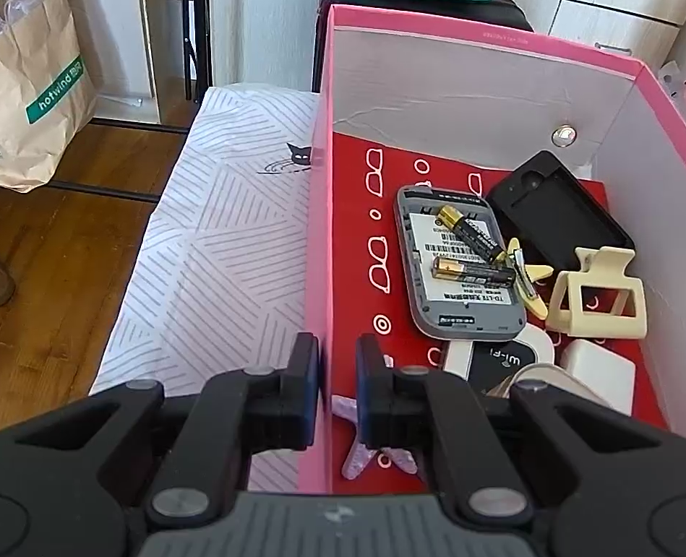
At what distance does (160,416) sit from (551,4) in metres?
1.156

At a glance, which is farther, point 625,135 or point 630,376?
point 625,135

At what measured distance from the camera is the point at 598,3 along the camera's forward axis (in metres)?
0.958

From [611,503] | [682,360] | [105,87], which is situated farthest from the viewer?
[105,87]

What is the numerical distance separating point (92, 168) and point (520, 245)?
45.72 inches

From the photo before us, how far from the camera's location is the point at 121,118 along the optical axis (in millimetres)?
1263

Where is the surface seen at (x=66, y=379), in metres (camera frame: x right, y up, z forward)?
(-0.518, -0.201, 0.912)

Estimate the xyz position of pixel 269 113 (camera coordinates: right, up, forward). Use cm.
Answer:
(-5.2, 11.6, 36.7)

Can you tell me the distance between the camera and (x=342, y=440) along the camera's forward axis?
215 mm

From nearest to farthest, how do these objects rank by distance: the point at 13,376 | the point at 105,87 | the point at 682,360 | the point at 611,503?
the point at 611,503 < the point at 682,360 < the point at 13,376 < the point at 105,87

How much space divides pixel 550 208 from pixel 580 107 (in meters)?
0.080

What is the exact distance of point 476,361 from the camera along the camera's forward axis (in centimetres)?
24.9

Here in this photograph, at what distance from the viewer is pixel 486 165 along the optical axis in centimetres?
35.4

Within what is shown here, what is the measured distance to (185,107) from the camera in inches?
52.12

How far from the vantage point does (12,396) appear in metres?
0.872

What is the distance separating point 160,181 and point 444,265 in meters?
1.076

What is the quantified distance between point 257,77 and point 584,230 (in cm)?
93.1

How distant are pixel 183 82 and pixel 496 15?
0.848m

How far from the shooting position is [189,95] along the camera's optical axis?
1.324 meters

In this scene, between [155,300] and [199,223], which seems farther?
[199,223]

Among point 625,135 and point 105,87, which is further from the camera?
point 105,87

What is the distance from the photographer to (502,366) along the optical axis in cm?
25.1

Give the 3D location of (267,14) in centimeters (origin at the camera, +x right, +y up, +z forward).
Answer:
(-14.9, 51.2, 95.9)
